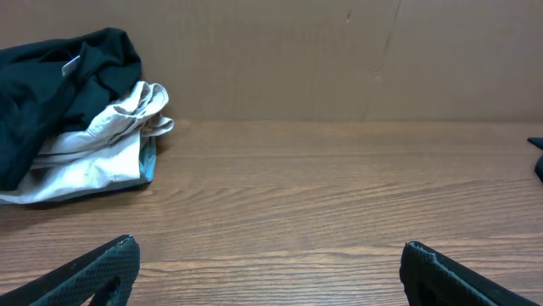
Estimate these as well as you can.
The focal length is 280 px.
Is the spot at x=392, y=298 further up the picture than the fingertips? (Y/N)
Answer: N
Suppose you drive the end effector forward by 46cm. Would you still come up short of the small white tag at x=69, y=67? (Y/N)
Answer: N
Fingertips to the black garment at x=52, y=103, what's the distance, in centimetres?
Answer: around 31.1cm
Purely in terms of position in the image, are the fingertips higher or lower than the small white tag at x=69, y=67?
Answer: lower
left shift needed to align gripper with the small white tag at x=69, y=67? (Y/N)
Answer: Y
